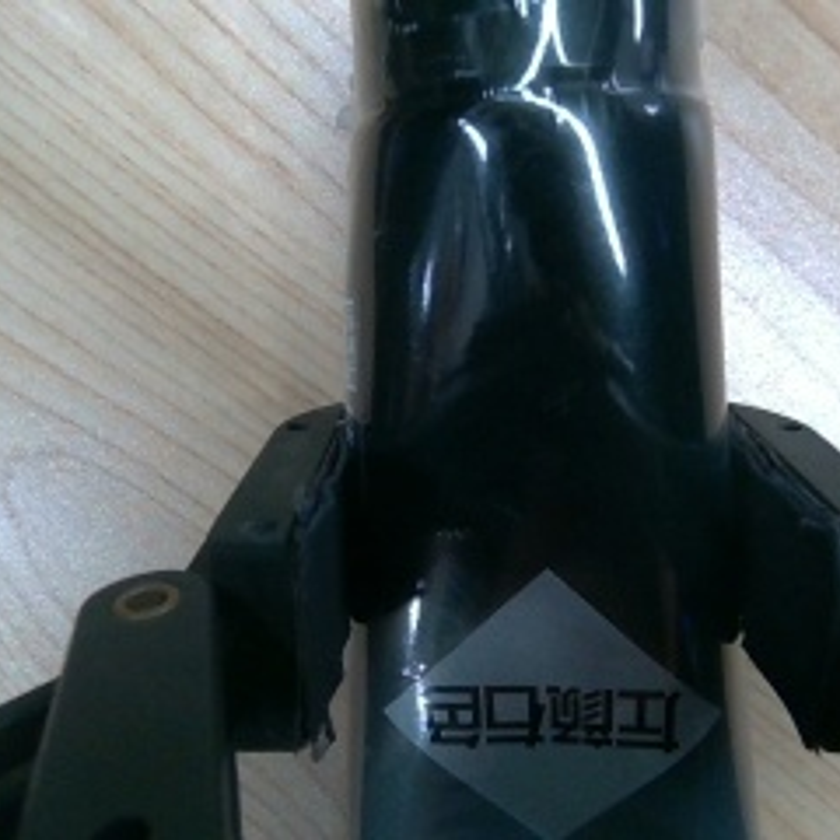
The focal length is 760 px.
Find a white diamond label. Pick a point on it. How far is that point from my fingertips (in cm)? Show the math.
Where the fingertips would meet: pixel (531, 463), depth ≈ 11.2 cm
White diamond label: pixel (547, 712), depth ≈ 7.6 cm
Forward = object depth - fingertip depth = 7.6 - 11.2 = -3.6 cm
Right of the fingertips ≈ -0.1 cm
Down from the fingertips ≈ 2.3 cm
Distance = √(forward² + right² + down²) = √((-3.6)² + (-0.1)² + 2.3²) = 4.3 cm
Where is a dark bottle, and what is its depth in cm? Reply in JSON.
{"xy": [540, 589], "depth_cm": 7.5}
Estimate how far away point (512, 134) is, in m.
0.070
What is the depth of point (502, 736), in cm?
7.7
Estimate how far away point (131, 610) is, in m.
0.065
